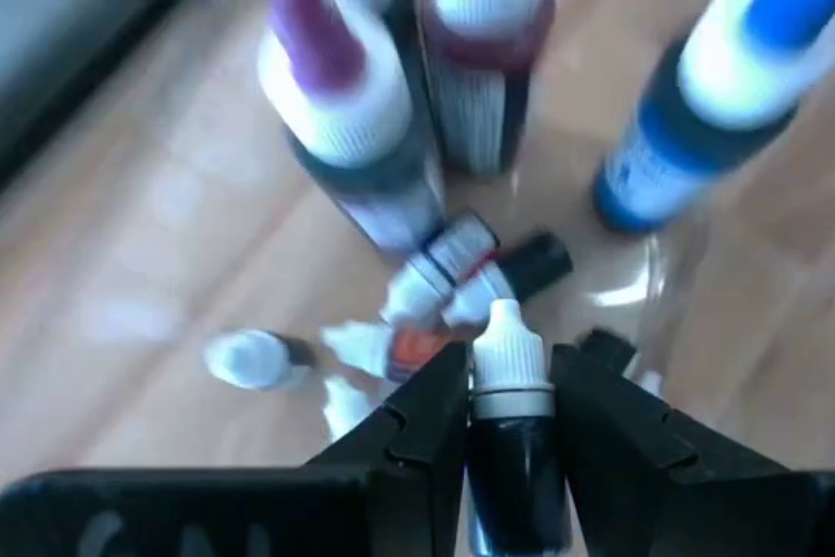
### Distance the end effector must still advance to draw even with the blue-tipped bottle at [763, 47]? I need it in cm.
1.0 centimeters

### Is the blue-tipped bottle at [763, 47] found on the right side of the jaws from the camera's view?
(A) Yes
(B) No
(A) Yes

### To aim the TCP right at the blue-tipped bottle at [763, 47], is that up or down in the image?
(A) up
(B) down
(A) up

